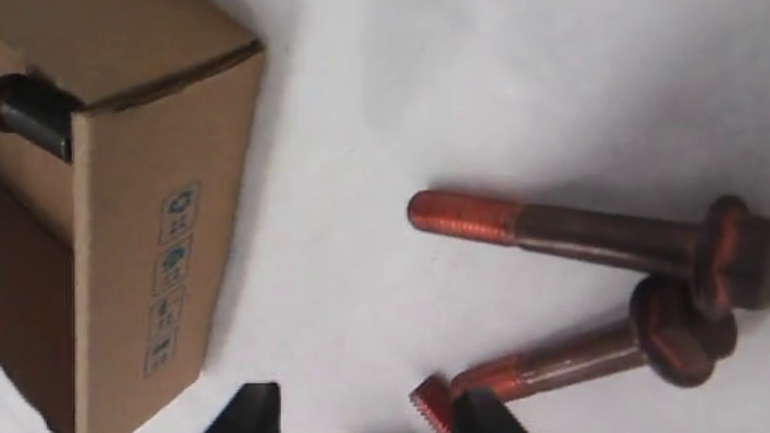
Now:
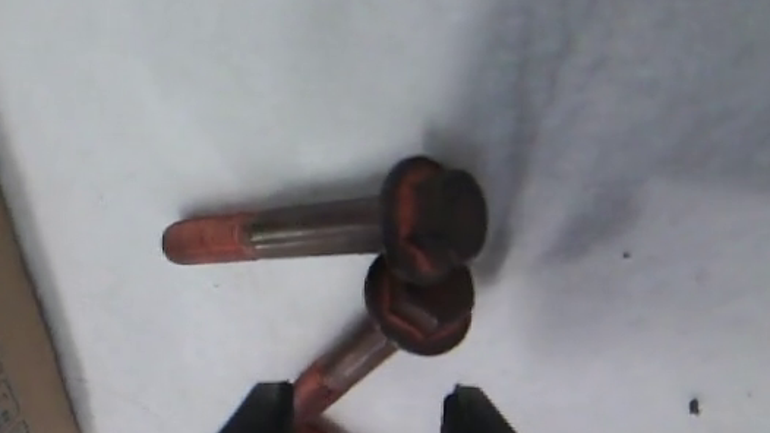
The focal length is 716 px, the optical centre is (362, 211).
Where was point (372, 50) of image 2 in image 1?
[736, 88]
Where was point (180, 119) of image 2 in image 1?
[481, 99]
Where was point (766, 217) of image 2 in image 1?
out of view
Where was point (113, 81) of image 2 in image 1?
[427, 48]
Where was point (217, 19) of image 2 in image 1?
[577, 20]
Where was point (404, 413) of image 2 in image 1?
[574, 429]
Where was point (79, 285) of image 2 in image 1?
[275, 221]
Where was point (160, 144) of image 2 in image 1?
[444, 116]
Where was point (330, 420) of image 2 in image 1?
hidden
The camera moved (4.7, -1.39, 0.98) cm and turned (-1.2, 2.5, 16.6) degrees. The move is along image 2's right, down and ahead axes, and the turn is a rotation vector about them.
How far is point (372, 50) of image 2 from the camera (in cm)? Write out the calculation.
In image 1: (736, 88)
Lens distortion: small
Corrected for the turn = (736, 88) rotated by (1.2, -2.5, -16.6) degrees = (648, -21)
Shift in x = 648 - 372 = 276 px
Pixels from centre = 648 - 362 = 286 px
Depth = (focal length · move right - pixels from centre · move ahead) / shift = (716 · 4.7 - 286 · 0.98) / 276 = (3365.2 - 280.28) / 276 = 3084.92 / 276 = 11.2 cm
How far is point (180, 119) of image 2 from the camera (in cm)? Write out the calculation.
In image 1: (481, 99)
Lens distortion: small
Corrected for the turn = (481, 99) rotated by (1.2, -2.5, -16.6) degrees = (411, 60)
Shift in x = 411 - 180 = 231 px
Pixels from centre = 411 - 362 = 49 px
Depth = (focal length · move right - pixels from centre · move ahead) / shift = (716 · 4.7 - 49 · 0.98) / 231 = (3365.2 - 48.02) / 231 = 3317.18 / 231 = 14.4 cm
